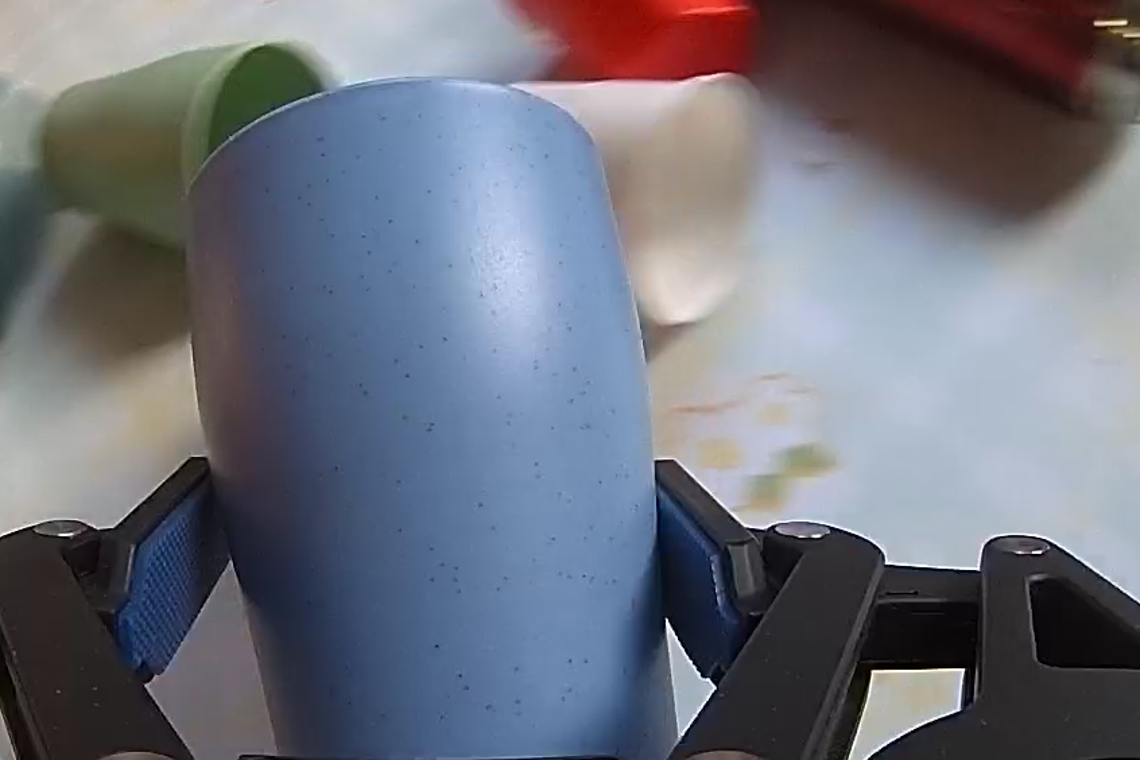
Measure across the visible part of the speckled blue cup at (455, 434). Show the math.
Physical size ≈ 5.3 cm
Edges: (209, 450), (650, 422)
Size in the image = sqrt((650 - 209)^2 + (450 - 422)^2) = 442 px
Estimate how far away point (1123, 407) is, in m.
0.213
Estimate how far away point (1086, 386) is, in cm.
22.0
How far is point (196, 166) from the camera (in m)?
0.292
